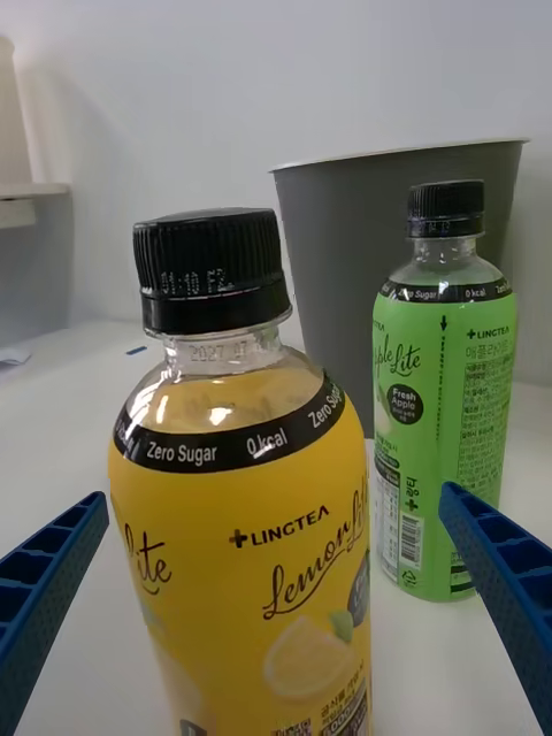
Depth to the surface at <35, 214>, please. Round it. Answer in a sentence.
In this image, the depth of the surface at <35, 214> is roughly 0.84 m.
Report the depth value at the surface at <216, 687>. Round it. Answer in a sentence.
The z-distance from the camera to the surface at <216, 687> is 0.10 m.
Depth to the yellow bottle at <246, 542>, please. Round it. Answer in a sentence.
In camera coordinates, the yellow bottle at <246, 542> has a depth of 0.09 m.
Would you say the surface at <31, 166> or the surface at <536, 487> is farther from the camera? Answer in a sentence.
Between the surface at <31, 166> and the surface at <536, 487>, the one lying at greater depth is the surface at <31, 166>.
